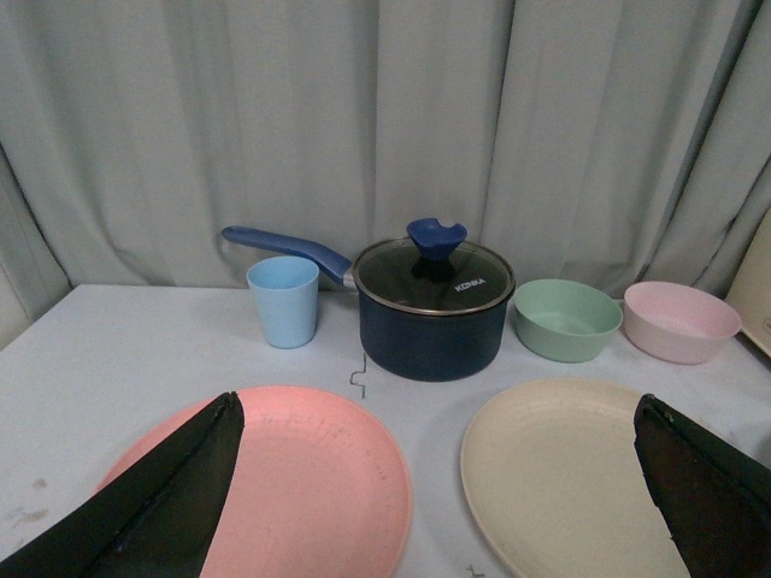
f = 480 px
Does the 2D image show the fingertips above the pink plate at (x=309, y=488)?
Yes.
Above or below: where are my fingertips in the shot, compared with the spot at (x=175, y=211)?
Below.
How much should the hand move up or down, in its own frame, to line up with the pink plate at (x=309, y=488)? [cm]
Down 25.7 cm.
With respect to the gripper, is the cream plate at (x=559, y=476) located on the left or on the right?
Right.
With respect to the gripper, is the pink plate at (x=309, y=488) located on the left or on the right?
Left.
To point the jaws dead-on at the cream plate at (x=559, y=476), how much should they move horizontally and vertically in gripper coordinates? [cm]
Right 13.3 cm, down 25.4 cm.
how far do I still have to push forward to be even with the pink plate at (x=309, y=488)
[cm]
17.9 cm.
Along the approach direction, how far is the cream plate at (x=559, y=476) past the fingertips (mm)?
187 mm.
